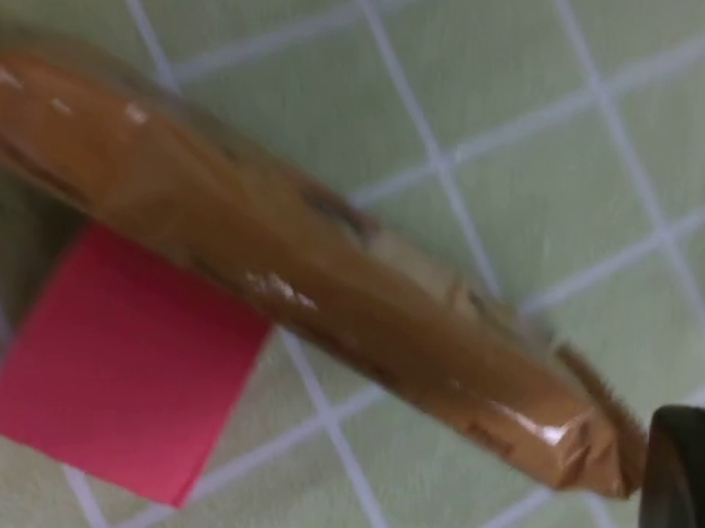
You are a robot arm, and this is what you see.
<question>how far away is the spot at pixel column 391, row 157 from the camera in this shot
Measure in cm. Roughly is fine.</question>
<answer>20 centimetres</answer>
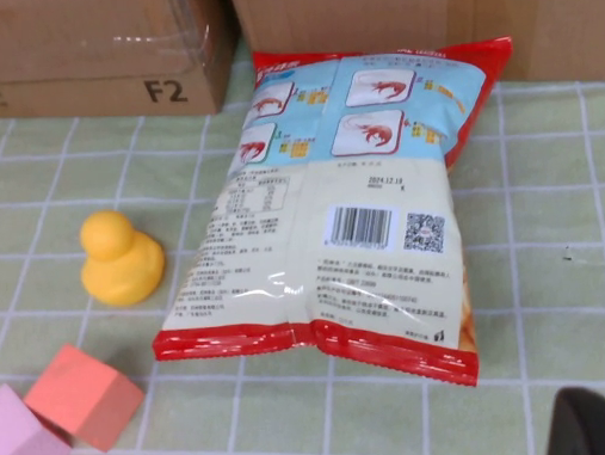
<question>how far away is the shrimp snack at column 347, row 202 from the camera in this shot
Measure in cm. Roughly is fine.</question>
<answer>35 centimetres</answer>
